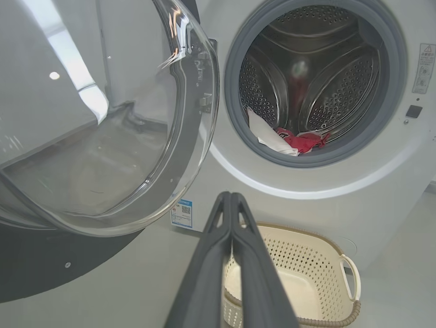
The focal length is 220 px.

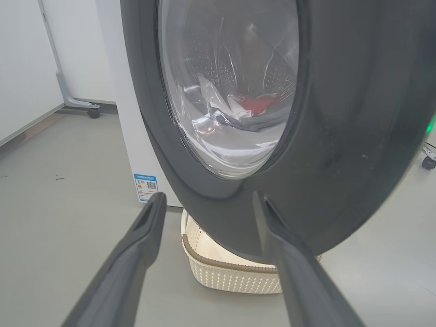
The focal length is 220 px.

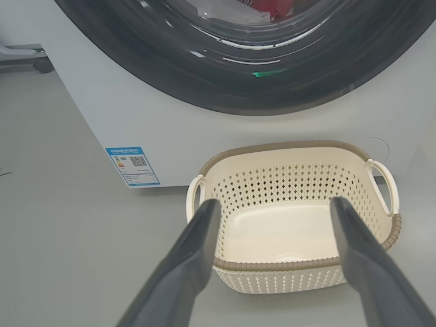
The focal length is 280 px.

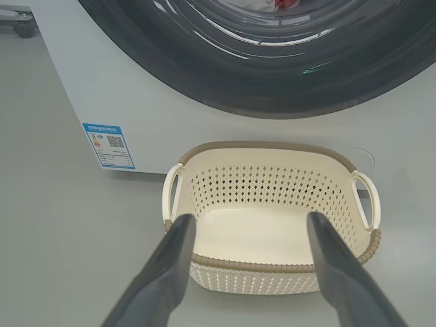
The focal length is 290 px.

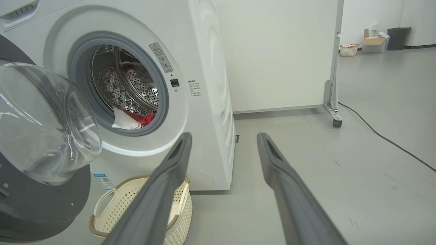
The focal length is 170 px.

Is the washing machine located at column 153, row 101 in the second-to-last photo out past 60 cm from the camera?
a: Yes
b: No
b

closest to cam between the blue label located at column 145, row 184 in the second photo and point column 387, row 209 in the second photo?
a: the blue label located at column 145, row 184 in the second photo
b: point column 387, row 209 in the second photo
a

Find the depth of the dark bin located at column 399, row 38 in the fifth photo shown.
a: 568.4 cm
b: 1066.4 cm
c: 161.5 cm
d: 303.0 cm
c

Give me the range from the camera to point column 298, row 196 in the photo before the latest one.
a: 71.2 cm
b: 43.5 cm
b

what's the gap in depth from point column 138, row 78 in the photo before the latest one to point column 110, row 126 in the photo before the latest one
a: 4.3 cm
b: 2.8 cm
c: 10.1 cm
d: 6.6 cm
d

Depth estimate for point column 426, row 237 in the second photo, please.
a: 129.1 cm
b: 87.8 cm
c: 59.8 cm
c

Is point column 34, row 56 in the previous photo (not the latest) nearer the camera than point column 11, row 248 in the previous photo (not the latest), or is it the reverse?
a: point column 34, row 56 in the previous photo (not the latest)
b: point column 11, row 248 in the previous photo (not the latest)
b

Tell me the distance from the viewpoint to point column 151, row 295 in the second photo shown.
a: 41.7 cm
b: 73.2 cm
a

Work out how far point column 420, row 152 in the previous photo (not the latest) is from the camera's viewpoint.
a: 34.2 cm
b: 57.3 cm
b

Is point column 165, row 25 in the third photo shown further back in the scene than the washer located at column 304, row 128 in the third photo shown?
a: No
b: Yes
a

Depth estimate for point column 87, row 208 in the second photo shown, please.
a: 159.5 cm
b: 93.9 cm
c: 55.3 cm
c

